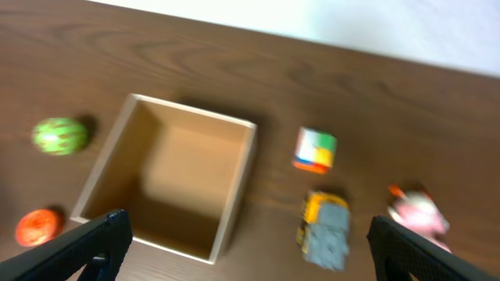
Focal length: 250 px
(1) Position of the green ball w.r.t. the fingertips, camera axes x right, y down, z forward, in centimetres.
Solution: (-30.2, -4.4, 30.9)
